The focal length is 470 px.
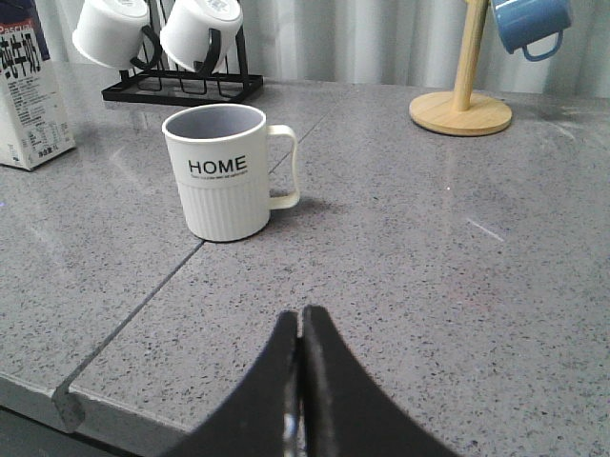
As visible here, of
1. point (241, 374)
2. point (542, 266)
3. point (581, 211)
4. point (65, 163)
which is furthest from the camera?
point (65, 163)

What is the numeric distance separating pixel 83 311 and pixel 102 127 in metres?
0.38

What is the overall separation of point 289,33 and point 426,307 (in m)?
0.57

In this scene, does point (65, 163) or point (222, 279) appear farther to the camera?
point (65, 163)

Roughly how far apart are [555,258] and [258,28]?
0.60m

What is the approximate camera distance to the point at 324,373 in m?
0.08

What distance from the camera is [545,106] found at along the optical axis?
0.63 m

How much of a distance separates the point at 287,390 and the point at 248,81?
2.293 feet

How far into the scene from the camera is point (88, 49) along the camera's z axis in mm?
669

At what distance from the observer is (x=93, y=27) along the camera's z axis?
644 millimetres

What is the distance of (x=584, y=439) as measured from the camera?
0.792 ft

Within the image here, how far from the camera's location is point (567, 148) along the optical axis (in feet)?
1.72

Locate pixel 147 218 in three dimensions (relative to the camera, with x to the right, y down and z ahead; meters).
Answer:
(-0.145, 0.001, 0.440)

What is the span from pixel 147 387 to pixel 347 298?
0.14m

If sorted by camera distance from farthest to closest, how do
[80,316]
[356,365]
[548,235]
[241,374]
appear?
[548,235], [80,316], [241,374], [356,365]

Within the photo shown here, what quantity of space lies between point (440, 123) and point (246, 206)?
30.2cm

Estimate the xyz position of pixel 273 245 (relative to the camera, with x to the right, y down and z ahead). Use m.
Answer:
(-0.025, 0.023, 0.394)

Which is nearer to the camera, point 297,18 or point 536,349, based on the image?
point 536,349

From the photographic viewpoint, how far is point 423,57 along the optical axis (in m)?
0.73

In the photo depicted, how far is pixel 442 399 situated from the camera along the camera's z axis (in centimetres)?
26.5

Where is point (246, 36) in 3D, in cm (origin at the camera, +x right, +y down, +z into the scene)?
(-9.4, -30.3, 79.1)

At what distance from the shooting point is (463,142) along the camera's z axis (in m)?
0.55

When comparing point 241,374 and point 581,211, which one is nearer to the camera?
point 241,374
